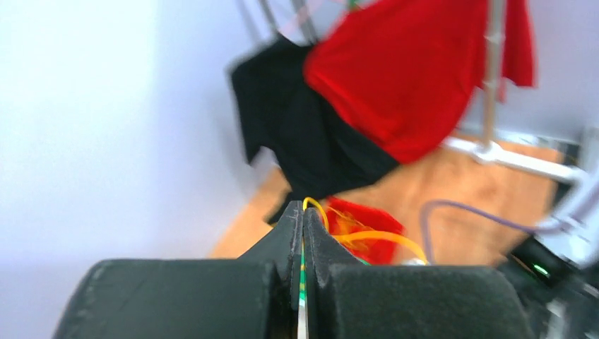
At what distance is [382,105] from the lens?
30.06 inches

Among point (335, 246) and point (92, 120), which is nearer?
point (335, 246)

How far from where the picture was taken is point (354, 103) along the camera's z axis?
733 mm

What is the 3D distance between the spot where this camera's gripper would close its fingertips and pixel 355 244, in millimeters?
588

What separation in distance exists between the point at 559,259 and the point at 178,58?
743mm

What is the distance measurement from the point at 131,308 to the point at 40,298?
73.7 cm

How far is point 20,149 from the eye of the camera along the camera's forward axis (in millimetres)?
481

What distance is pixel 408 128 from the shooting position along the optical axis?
81.5cm

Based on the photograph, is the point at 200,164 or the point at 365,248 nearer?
the point at 365,248

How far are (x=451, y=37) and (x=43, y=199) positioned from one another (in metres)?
0.81

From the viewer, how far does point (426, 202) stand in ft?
2.43

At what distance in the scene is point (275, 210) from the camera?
0.86 metres

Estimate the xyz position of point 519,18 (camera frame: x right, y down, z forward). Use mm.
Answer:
(391, -282, 549)

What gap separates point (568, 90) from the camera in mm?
675

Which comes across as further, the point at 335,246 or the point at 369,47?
the point at 369,47

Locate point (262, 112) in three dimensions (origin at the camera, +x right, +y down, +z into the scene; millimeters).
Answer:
(-94, -133, 679)

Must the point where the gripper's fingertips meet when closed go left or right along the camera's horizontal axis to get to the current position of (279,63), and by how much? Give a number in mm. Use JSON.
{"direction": "left", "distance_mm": 51}

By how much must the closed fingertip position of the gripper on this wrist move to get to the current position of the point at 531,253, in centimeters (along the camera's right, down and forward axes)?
(31.2, 9.3, 26.5)

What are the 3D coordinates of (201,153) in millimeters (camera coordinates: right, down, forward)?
(-257, -47, 757)

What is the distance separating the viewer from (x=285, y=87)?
26.40 inches

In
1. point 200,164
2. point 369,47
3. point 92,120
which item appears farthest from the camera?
point 200,164

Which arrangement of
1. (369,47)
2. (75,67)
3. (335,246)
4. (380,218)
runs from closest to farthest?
(335,246), (75,67), (369,47), (380,218)

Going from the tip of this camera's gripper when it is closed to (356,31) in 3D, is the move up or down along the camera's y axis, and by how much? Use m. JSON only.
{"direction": "up", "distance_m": 0.299}

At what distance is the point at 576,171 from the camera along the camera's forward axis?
0.66 metres

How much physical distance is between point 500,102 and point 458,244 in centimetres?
40.2

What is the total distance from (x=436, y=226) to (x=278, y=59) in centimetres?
50.6

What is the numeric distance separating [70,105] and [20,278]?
0.31 m
